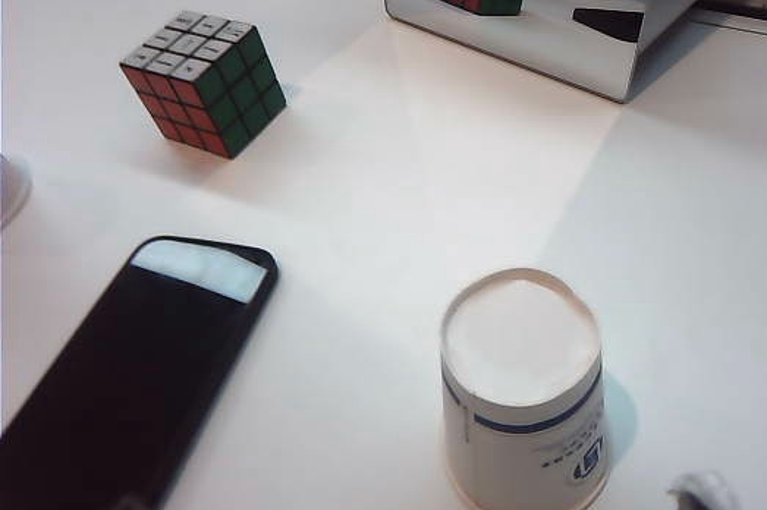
Query: Suppose the wrist-camera picture is spun 180 degrees. Of the colour cube at (x=206, y=79) or the black phone at (x=123, y=384), which ends up closer to the image's top? Answer in JSON.
Result: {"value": "the black phone"}
Query: If the black phone at (x=123, y=384) slid straight away from the gripper, which way would it move across this image, right or left? Answer in JSON.
Result: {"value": "left"}
